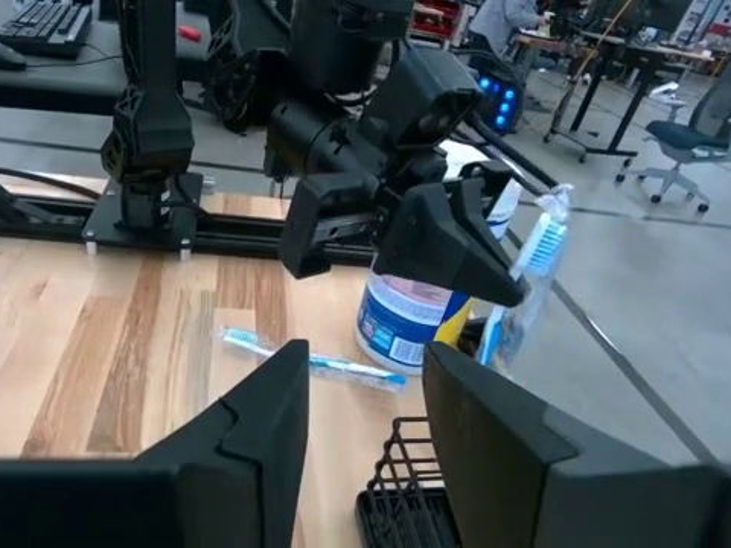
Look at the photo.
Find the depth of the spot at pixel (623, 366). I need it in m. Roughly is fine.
2.16 m

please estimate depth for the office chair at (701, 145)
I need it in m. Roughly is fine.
3.90 m

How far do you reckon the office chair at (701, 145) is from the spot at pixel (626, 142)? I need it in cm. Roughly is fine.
110 cm

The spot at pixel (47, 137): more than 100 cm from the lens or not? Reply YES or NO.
YES

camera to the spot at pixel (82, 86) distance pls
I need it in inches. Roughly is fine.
33 in

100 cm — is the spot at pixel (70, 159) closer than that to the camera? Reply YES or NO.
NO

